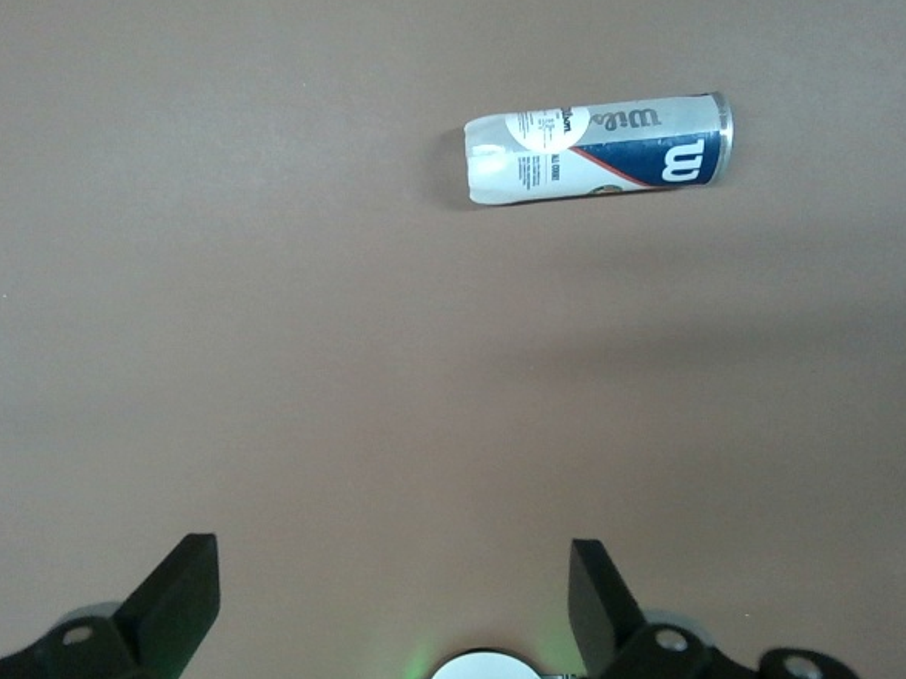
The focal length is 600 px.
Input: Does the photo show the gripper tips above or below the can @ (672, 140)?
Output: below
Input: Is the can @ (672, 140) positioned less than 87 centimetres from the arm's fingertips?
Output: yep
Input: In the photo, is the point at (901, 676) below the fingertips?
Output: yep
